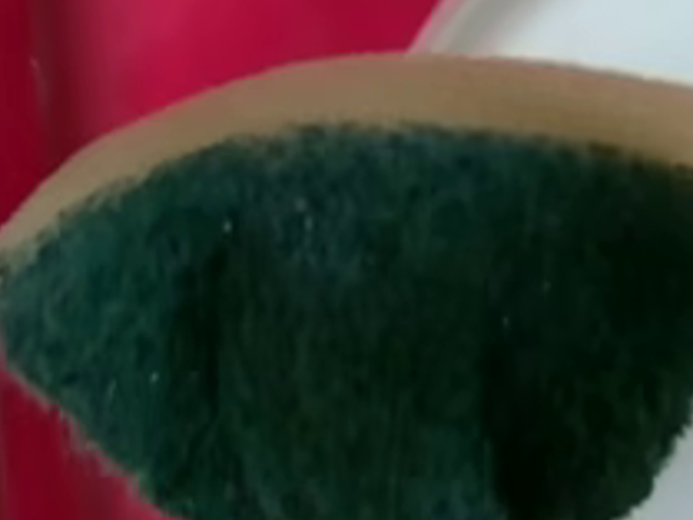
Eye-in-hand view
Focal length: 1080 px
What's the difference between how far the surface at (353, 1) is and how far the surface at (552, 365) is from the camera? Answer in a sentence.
The depth offset of the surface at (353, 1) relative to the surface at (552, 365) is 12.6 cm.
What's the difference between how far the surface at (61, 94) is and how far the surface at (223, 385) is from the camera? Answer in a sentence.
The depth offset of the surface at (61, 94) relative to the surface at (223, 385) is 11.4 cm.
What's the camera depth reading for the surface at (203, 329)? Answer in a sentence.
The surface at (203, 329) lies at roughly 7.7 cm from the camera.
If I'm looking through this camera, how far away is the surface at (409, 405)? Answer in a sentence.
The range from the camera to the surface at (409, 405) is 7.5 cm.
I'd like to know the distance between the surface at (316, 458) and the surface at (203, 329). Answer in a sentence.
The distance from the surface at (316, 458) to the surface at (203, 329) is 1.2 cm.
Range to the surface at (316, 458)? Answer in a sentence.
From where the picture was taken, the surface at (316, 458) is about 7.6 cm away.
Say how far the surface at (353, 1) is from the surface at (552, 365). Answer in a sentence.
In the real scene, the surface at (353, 1) and the surface at (552, 365) are separated by 13.9 cm, point to point.
